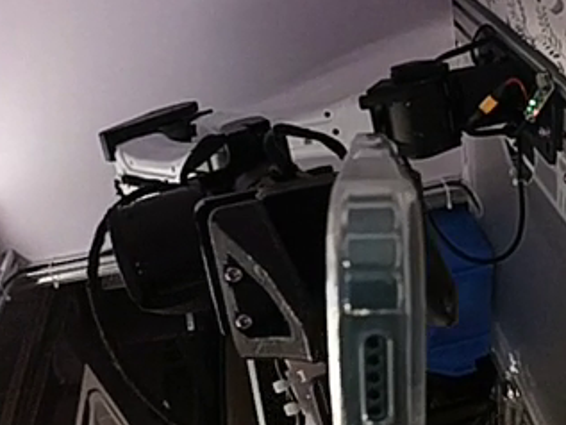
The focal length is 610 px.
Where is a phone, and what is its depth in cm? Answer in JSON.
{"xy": [375, 227], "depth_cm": 7.1}
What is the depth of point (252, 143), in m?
0.39
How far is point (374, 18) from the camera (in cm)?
76.5
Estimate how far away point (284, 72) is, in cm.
77.7
